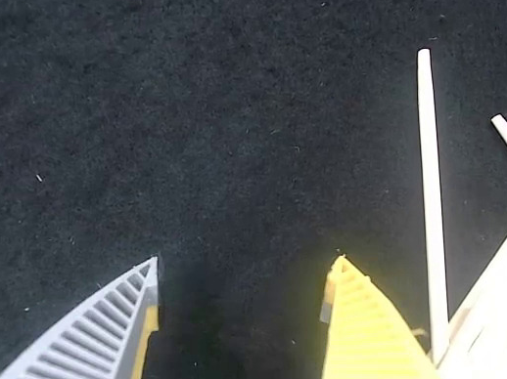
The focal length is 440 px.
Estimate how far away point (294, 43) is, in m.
0.18
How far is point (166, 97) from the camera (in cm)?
16.5
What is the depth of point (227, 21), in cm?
17.6
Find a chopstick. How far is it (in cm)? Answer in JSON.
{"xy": [432, 194], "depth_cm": 17.7}
